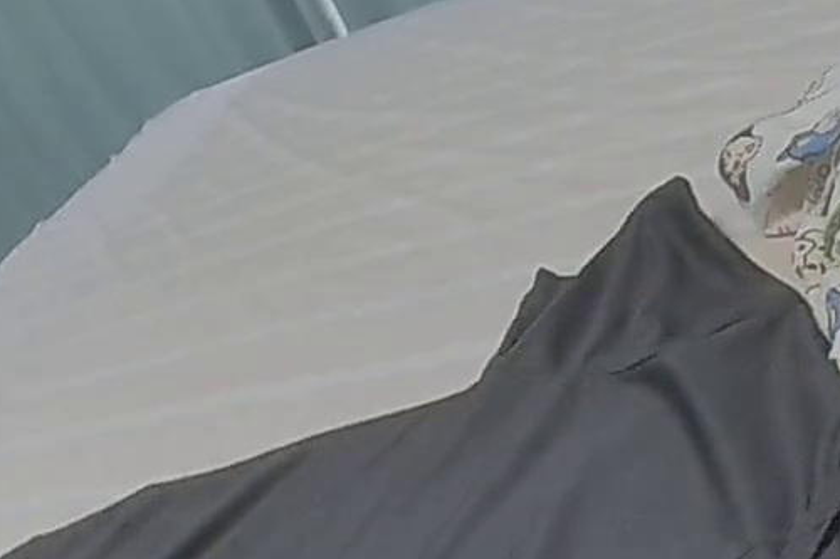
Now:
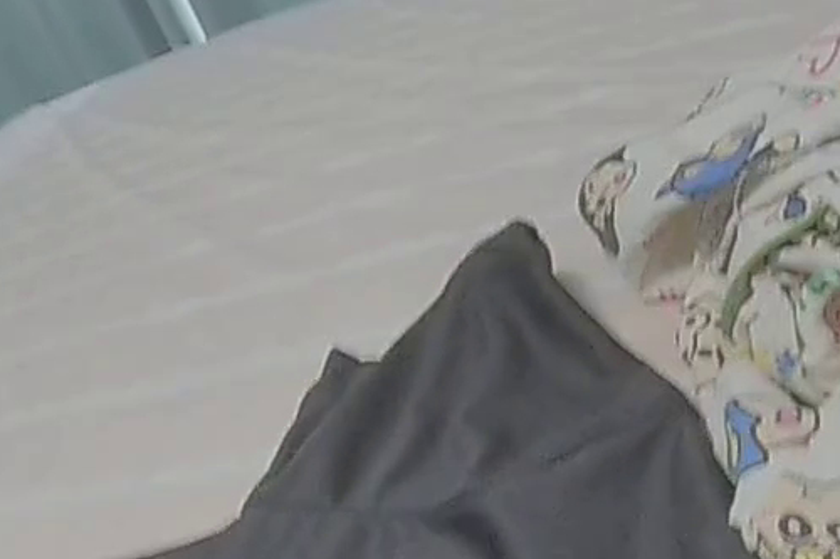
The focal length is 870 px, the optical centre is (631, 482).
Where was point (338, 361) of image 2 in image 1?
[544, 278]
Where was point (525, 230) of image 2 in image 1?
[682, 184]
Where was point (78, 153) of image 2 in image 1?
[254, 131]
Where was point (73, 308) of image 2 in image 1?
[291, 252]
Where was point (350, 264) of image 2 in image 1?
[539, 212]
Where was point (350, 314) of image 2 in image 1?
[546, 247]
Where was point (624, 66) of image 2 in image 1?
[741, 60]
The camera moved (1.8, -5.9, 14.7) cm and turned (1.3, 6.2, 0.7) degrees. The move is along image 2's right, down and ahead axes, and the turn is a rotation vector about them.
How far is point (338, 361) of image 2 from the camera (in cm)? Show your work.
In image 1: (544, 278)
Lens distortion: too large to triangulate
Depth: about 37.5 cm
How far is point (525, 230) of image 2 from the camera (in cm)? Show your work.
In image 1: (682, 184)
Lens distortion: too large to triangulate
Depth: about 35.0 cm
